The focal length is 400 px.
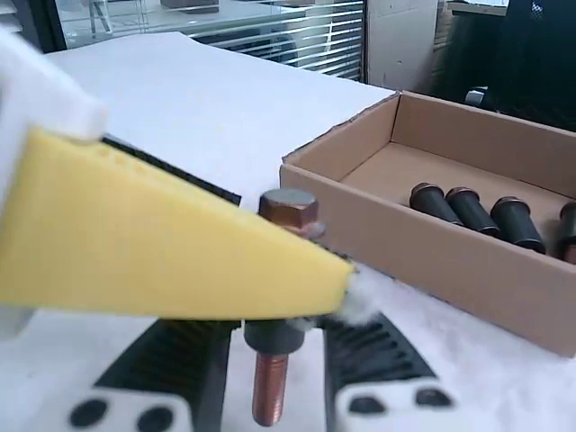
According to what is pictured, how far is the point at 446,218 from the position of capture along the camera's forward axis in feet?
0.705

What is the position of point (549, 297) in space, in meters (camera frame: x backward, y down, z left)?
(-0.156, 0.031, -0.096)

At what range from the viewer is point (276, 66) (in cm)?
52.5

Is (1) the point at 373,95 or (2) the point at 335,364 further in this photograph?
(1) the point at 373,95

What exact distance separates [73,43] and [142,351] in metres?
0.803

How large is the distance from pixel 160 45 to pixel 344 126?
45.9 centimetres

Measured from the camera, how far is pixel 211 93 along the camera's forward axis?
0.432 metres

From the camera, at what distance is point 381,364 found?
0.283 ft

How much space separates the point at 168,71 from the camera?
49.2 cm

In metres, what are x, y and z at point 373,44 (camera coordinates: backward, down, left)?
(-1.212, -0.511, -0.223)

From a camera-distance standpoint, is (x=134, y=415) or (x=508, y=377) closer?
(x=134, y=415)

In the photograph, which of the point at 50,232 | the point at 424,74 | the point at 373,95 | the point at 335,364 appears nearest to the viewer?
the point at 50,232

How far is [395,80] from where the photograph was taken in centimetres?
131.1

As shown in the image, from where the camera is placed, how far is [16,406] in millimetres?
146

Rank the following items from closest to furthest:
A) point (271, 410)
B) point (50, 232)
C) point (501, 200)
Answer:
1. point (50, 232)
2. point (271, 410)
3. point (501, 200)

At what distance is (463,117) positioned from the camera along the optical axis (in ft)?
0.948

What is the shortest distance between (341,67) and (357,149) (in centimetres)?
105.0

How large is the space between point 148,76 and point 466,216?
1.317 ft

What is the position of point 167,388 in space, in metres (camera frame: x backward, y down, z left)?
(-0.080, 0.034, 0.026)

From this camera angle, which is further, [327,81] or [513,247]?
[327,81]

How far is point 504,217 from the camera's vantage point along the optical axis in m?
0.219

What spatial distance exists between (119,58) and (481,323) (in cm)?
54.4

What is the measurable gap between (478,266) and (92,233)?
0.500 feet
